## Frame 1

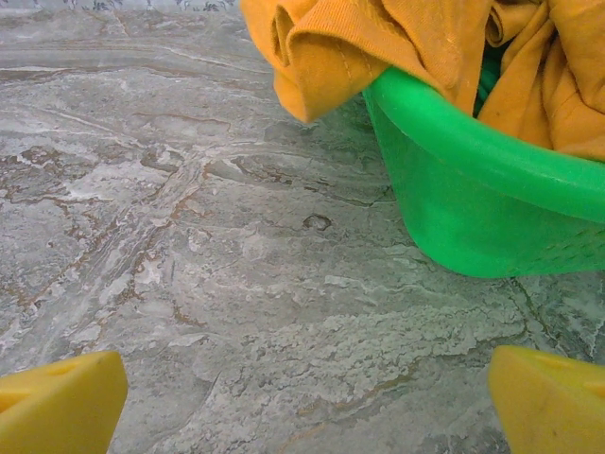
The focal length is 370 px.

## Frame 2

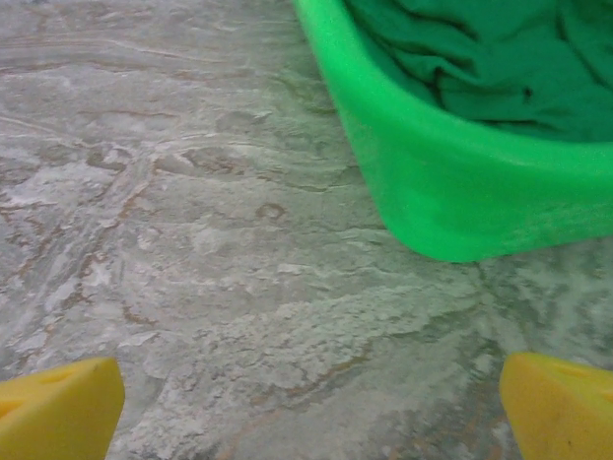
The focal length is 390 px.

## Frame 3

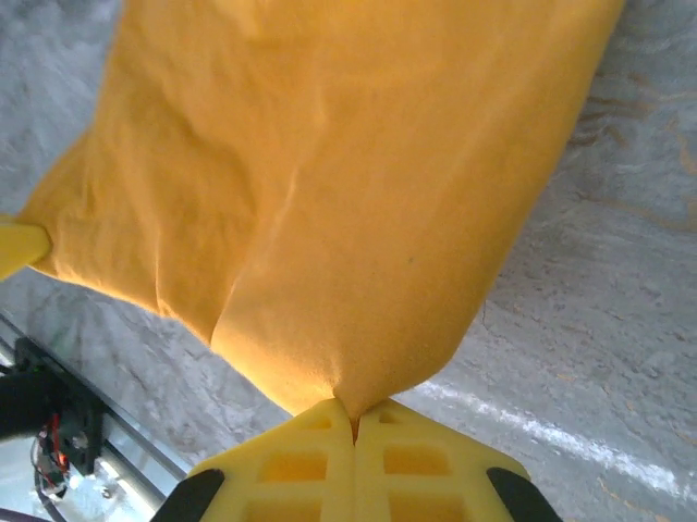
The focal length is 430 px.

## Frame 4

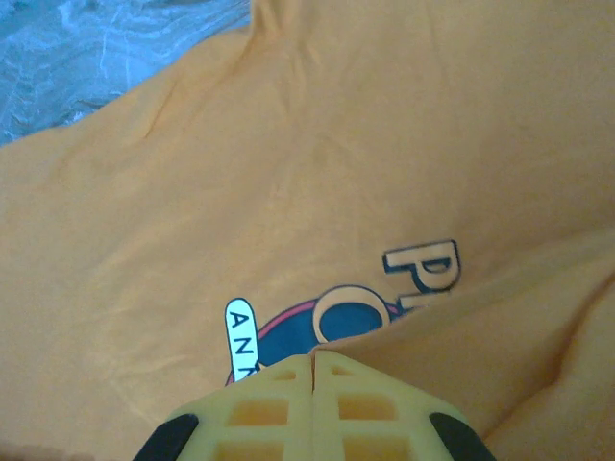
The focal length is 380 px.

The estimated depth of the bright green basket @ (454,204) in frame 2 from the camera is 12.4 centimeters.
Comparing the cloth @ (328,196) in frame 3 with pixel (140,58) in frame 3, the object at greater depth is pixel (140,58) in frame 3.
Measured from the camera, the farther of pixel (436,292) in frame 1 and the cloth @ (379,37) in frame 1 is pixel (436,292) in frame 1.
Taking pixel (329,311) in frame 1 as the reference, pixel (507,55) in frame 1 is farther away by 3.4 centimeters.
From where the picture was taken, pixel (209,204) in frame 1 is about 20.2 centimeters away.
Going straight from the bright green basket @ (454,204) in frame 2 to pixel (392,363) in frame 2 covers 7.0 centimeters.
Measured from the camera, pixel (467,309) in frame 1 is 16.7 centimeters away.
